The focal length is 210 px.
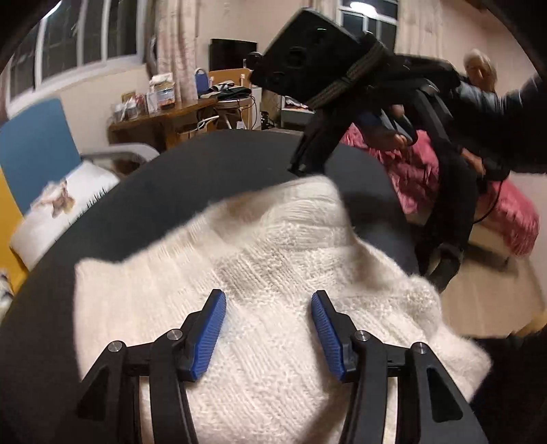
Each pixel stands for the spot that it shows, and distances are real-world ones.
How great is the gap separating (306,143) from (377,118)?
0.058 m

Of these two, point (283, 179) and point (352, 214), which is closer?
point (352, 214)

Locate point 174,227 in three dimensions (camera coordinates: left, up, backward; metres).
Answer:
(0.131, 0.016, -0.276)

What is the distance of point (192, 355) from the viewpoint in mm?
76

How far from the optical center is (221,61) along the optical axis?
1.636 metres

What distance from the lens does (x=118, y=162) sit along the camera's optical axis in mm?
635

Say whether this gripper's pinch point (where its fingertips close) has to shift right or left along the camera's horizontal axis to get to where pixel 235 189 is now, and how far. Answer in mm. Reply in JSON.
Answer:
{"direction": "left", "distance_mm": 55}

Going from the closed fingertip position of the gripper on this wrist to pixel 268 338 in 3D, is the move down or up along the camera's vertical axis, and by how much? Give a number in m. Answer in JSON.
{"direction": "down", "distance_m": 0.027}

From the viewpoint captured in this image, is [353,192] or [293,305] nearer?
[293,305]

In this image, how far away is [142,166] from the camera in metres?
0.435

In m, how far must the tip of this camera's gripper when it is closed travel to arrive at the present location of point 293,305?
0.021

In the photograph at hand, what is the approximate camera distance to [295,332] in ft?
0.405

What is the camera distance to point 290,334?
4.81 inches

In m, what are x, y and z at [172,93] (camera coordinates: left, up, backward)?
(0.624, 0.954, -1.033)

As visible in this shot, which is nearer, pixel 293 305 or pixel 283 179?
pixel 293 305

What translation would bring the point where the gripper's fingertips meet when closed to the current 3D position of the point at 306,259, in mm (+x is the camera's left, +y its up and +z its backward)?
(-28, 19, -25)

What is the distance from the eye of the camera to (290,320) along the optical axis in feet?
0.424

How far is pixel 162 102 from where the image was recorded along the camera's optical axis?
3.232 feet

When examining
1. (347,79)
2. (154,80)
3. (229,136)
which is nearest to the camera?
(347,79)

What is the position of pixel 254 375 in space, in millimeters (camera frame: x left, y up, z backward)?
(8, -78, -102)

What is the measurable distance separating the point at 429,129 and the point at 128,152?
783 millimetres

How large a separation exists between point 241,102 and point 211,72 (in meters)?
0.654

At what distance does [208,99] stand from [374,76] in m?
1.536

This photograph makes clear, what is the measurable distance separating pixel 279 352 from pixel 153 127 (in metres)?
1.466

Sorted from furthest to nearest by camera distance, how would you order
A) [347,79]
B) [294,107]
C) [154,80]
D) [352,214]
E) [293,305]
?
[294,107], [154,80], [352,214], [293,305], [347,79]

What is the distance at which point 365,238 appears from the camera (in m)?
0.269
